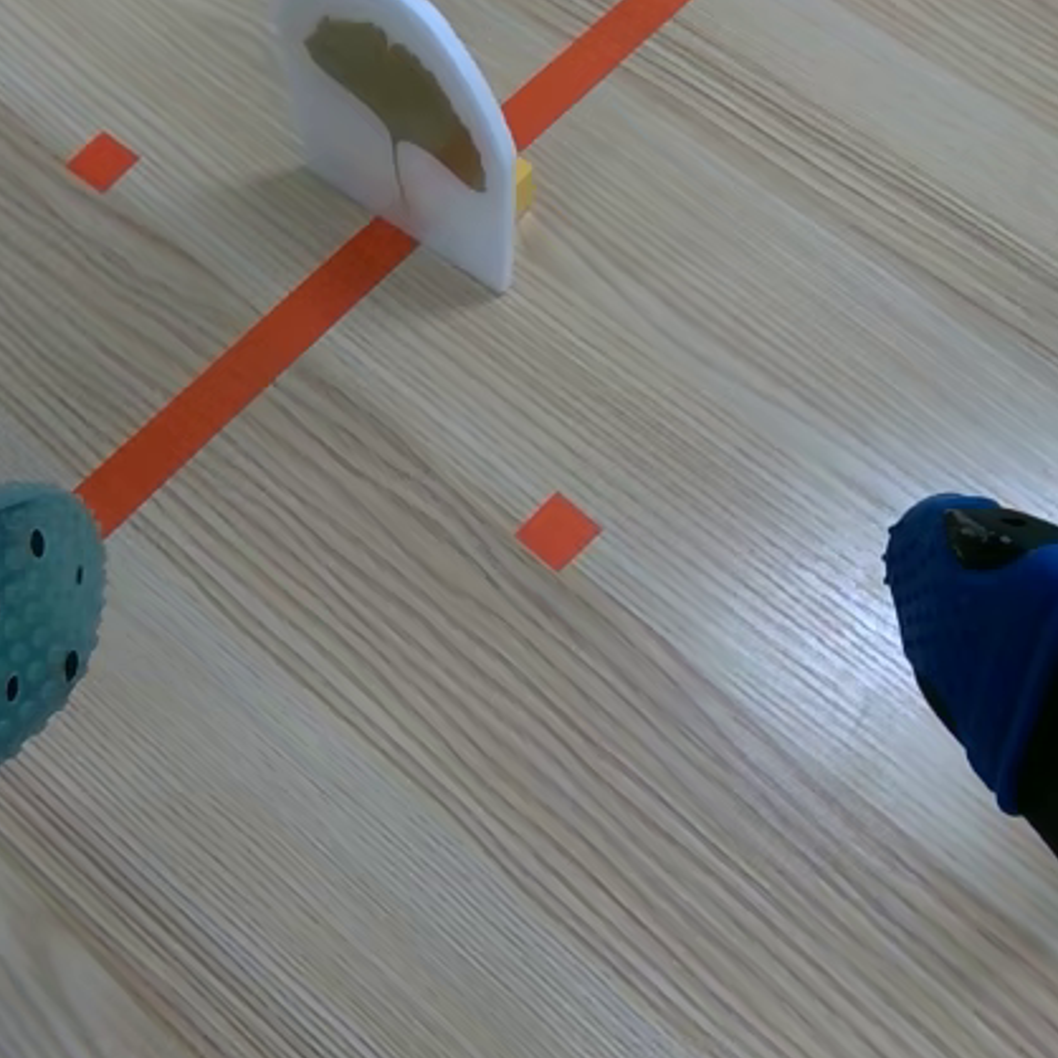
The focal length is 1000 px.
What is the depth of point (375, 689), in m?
0.295
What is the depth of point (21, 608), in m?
0.095
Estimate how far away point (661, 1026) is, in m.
0.264
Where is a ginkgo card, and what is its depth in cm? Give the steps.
Pixel: (396, 105)
Endpoints: (276, 14), (515, 193)
Apparent size = √((515 - 276)² + (193 - 14)²) = 299 px
True size ≈ 8.7 cm
Depth = focal length × true size / apparent size = 1000 × 8.7 / 299 = 29.1 cm
